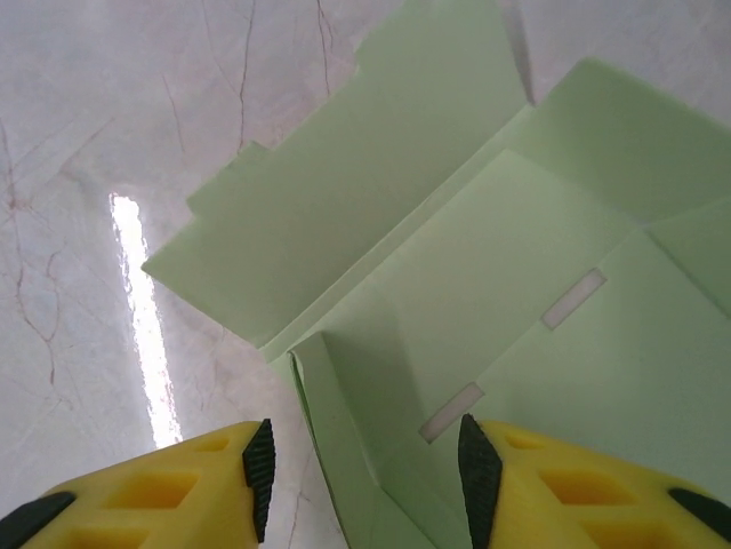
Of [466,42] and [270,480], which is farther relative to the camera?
[466,42]

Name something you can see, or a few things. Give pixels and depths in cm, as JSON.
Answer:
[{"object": "paper box", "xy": [503, 275], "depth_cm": 12.2}]

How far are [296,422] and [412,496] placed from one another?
0.122ft

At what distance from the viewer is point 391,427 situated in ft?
0.396

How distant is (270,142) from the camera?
0.125 m

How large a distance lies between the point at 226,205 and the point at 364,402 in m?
0.065

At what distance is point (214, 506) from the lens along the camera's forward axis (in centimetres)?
6.1

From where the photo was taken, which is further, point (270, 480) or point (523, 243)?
point (523, 243)

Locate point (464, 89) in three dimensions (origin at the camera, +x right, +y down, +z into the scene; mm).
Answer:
(29, -51, 123)

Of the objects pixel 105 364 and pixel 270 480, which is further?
pixel 105 364

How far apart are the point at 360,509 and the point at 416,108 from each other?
10.7 centimetres

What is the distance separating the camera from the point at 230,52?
12.7 centimetres

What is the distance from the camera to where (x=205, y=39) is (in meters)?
0.127

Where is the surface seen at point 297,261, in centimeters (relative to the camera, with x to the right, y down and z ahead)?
(-1.7, -0.4, 12.3)

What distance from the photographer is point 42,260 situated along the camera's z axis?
0.125 m

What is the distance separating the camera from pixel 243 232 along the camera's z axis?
4.82 inches

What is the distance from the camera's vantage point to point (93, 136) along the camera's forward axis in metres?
0.126
